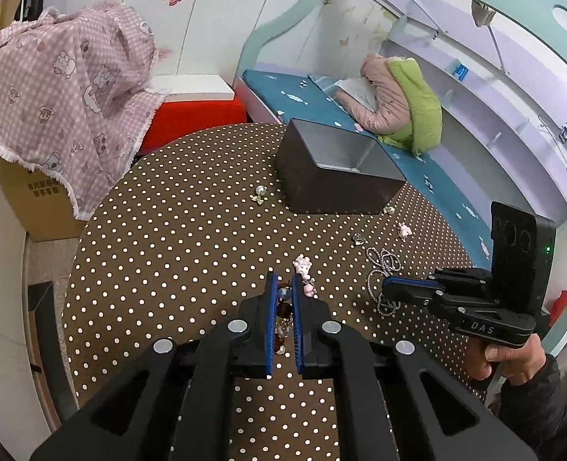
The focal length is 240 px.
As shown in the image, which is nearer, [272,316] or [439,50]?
[272,316]

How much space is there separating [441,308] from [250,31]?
5.119ft

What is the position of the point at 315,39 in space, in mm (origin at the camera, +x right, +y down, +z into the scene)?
(223, -1301, 1240)

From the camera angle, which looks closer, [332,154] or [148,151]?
[332,154]

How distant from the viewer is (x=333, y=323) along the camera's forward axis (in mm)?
80

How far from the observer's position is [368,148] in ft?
1.067

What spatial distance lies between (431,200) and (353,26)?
1364 mm

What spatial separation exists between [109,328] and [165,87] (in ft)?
4.027

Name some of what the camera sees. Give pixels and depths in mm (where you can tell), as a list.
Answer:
- teal cover (323, 101): 1319 mm
- round brown table (166, 241): 193 mm
- pink checked cloth (57, 97)
- pearl earring (261, 194): 260 mm
- red bead bracelet (281, 312)

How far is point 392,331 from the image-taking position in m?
0.214

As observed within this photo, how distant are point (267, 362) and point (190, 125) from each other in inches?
49.33

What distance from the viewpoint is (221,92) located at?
1.055 meters

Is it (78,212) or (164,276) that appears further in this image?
(78,212)

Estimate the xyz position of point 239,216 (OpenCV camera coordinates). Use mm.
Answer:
(-45, -14, 238)

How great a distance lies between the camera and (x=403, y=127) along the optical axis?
3.807 ft

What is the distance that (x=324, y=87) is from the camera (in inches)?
56.69

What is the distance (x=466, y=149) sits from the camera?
4.073 ft

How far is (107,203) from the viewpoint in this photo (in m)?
0.188
